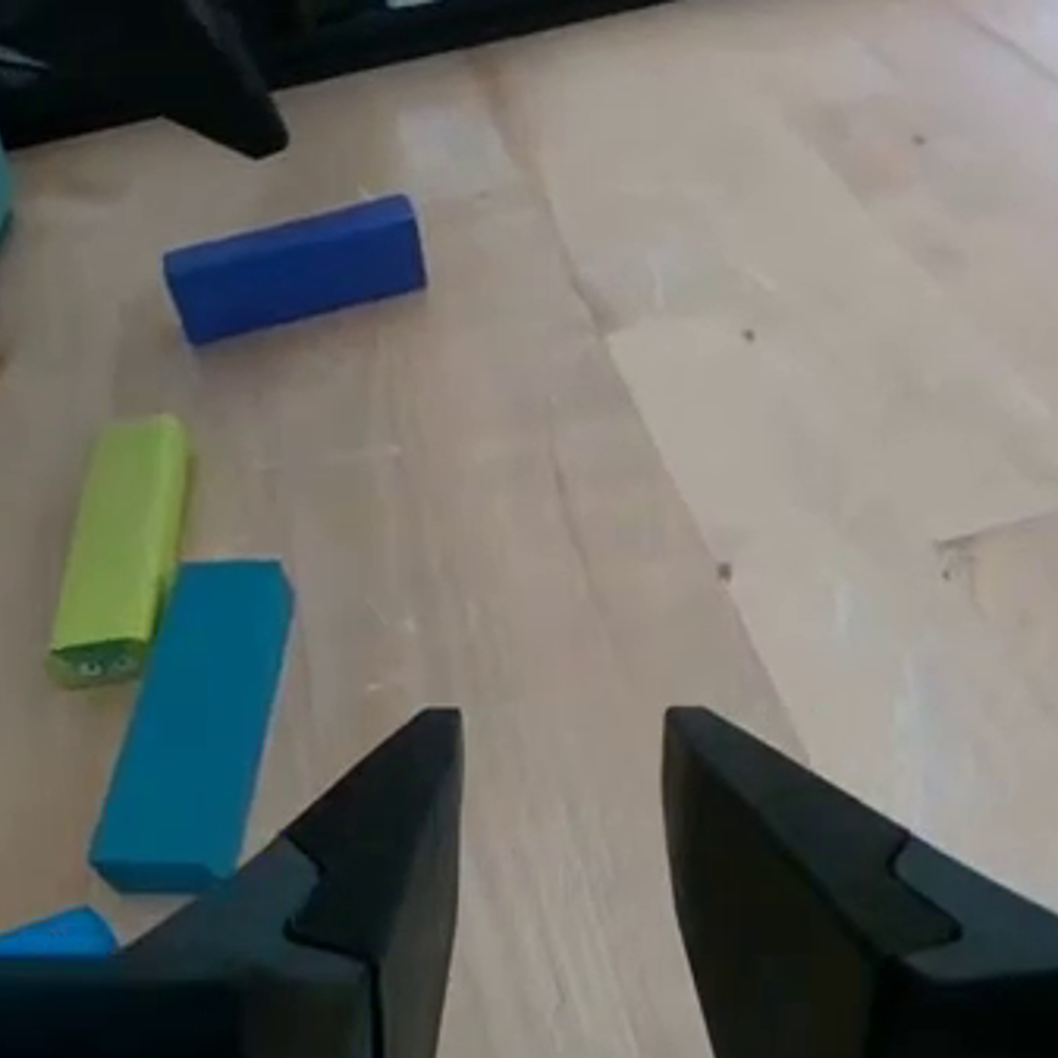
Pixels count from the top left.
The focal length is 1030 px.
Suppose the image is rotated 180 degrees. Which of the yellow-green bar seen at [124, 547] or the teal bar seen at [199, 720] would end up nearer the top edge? The teal bar
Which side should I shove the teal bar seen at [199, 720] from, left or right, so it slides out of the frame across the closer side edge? Right
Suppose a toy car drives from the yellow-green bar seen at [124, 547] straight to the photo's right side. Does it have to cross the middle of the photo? Yes
